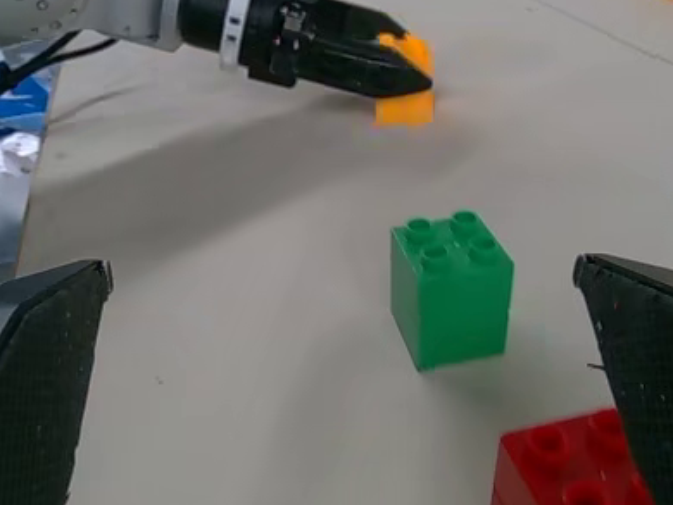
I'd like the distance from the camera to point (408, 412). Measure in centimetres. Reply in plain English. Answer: Looking through the camera, point (408, 412) is about 21.2 cm away.
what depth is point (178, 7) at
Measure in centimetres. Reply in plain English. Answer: Point (178, 7) is at a depth of 36.2 cm.
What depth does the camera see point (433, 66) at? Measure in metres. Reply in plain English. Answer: The range from the camera to point (433, 66) is 0.451 m.
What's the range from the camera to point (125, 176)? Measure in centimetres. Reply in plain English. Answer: In this image, the depth of point (125, 176) is roughly 35.1 cm.
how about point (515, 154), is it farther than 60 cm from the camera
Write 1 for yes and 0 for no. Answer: 0
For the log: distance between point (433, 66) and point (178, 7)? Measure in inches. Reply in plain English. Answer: A straight line from point (433, 66) to point (178, 7) would be 6.9 in long.
